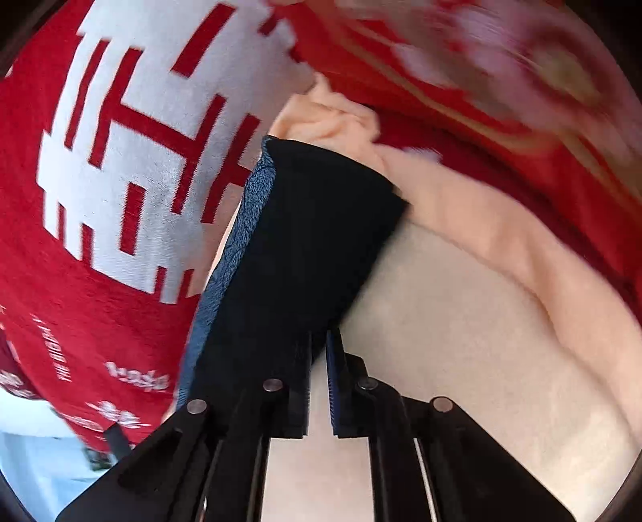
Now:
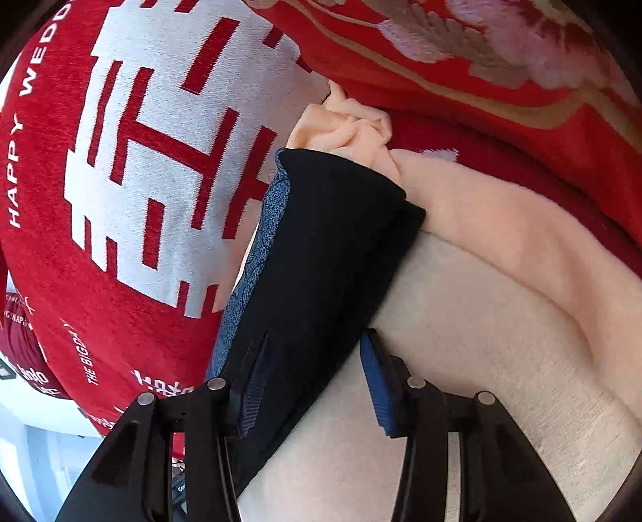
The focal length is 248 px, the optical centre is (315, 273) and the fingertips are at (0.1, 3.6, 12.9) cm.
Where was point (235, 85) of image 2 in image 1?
[225, 71]
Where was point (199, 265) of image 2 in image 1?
[177, 249]
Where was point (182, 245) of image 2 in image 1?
[161, 230]
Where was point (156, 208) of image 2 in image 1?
[136, 192]
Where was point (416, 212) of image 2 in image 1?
[399, 204]
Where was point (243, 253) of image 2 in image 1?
[220, 237]
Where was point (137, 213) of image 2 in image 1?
[117, 198]
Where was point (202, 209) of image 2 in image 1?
[183, 193]
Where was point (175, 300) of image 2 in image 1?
[151, 287]
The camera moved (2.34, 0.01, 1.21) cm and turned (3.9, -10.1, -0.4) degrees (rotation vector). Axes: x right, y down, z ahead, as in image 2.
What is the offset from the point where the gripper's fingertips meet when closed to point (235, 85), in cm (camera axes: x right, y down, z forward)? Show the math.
Same point in image 1: (225, 71)
Lens distortion: too large to triangulate
Estimated depth: about 17.2 cm
Right of the camera: about -7.4 cm
Down from the camera: about -17.5 cm
From the fingertips = (right, down, depth) - fingertips = (-7.4, -17.5, 17.2) - (0.1, 3.6, 12.9) = (-7.5, -21.1, 4.3) cm
Between the fingers? no
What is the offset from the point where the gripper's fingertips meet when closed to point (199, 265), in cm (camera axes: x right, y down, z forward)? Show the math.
Same point in image 1: (177, 249)
Lens distortion: too large to triangulate
Estimated depth: about 27.2 cm
Right of the camera: about -13.7 cm
Down from the camera: about -1.0 cm
From the fingertips = (right, down, depth) - fingertips = (-13.7, -1.0, 27.2) - (0.1, 3.6, 12.9) = (-13.8, -4.6, 14.3) cm
Between the fingers? no
